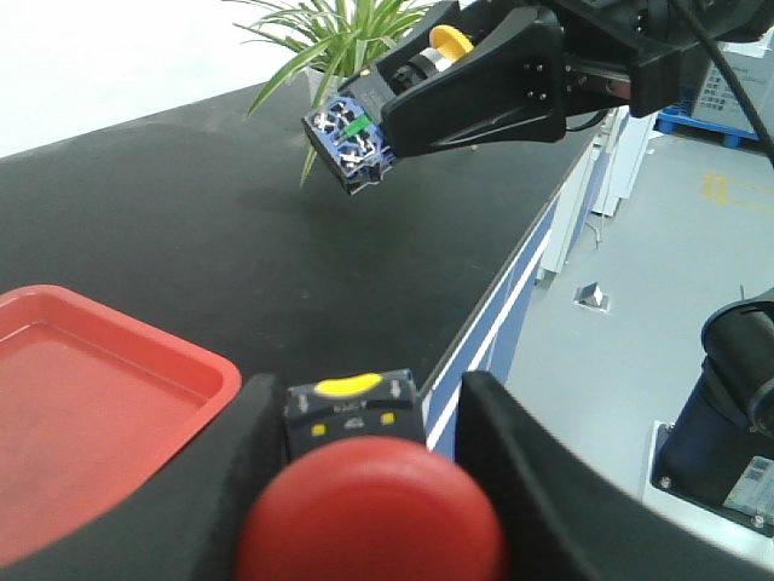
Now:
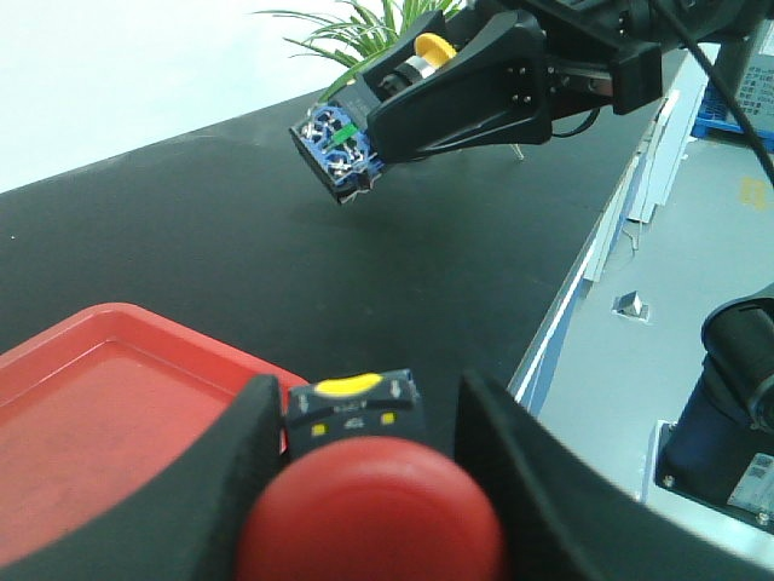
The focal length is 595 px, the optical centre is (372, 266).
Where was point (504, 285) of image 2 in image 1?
[444, 270]
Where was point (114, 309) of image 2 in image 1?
[42, 291]
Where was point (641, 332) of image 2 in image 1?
[602, 322]
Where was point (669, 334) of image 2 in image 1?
[628, 324]
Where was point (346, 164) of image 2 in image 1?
moved
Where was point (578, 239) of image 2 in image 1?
[522, 226]
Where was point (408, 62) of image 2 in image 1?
moved
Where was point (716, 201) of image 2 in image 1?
[679, 195]
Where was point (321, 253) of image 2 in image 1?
[263, 238]
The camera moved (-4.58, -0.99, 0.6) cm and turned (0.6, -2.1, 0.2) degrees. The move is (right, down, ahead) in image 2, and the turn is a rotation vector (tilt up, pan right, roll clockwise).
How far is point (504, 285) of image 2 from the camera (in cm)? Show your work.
Same point in image 1: (444, 270)
Lens distortion: small
Without the rotation = (444, 270) rotated by (-0.6, 2.1, -0.2) degrees = (466, 276)
Parallax in x = 466 - 504 = -38 px
Pixels from centre = 466 - 372 = 94 px
Depth = (focal length * move right - pixels from centre * move ahead) / parallax = (595 * (-4.58) - 94 * 0.6) / (-38) = (-2725.1 - 56.4) / (-38) = -2781.5 / (-38) = 73.2 cm
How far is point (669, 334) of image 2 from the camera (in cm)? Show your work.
Same point in image 1: (628, 324)
Lens distortion: small
Without the rotation = (628, 324) rotated by (-0.6, 2.1, -0.2) degrees = (655, 330)
Parallax in x = 655 - 669 = -14 px
Pixels from centre = 655 - 372 = 283 px
Depth = (focal length * move right - pixels from centre * move ahead) / parallax = (595 * (-4.58) - 283 * 0.6) / (-14) = (-2725.1 - 169.8) / (-14) = -2894.9 / (-14) = 206.8 cm
